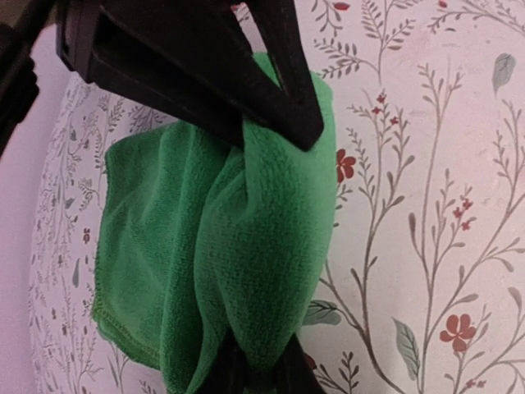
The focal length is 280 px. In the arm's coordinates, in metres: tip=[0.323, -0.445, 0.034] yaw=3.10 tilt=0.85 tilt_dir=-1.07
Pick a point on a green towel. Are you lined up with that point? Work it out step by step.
Green towel: at (216, 230)
Where the gripper would land if lowered vertically: (293, 320)
Offset right in the picture ≈ -0.003 m
Offset up in the picture ≈ 0.037 m
Picture right, in the arm's axes = (cos(yaw), sin(yaw)) = (cos(3.10), sin(3.10)) = (-0.999, 0.042)
Picture up, in the arm's axes = (-sin(yaw), cos(yaw)) = (-0.042, -0.999)
Move = offset right × picture right + offset up × picture up = -0.003 × (-0.999, 0.042) + 0.037 × (-0.042, -0.999) = (0.001, -0.037) m
Target = tip + move = (0.323, -0.445) + (0.001, -0.037) = (0.324, -0.482) m
Distance to move = √(0.001² + (-0.037)²) = 0.037 m
Lined up (within 0.02 m)? 0.037 ≥ 0.02, so no
